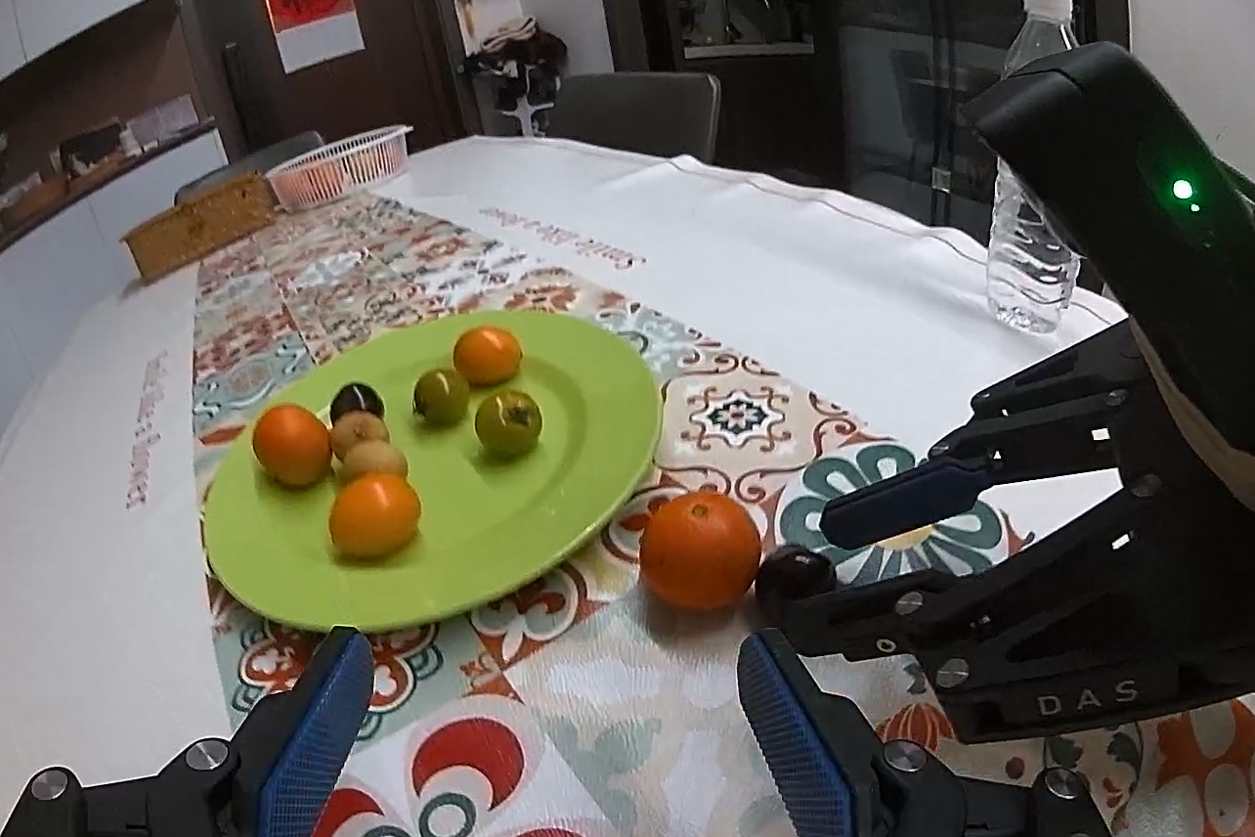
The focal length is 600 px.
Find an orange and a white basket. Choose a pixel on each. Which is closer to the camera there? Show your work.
Orange: pixel (700, 553), depth ≈ 17.5 cm
White basket: pixel (325, 173), depth ≈ 82.8 cm
Depths: 17.5 < 82.8
Answer: orange
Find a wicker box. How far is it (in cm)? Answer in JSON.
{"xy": [233, 208], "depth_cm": 79.5}
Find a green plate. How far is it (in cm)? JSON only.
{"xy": [494, 522], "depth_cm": 23.3}
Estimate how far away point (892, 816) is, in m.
0.062
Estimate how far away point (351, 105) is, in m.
1.914
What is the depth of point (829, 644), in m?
0.142
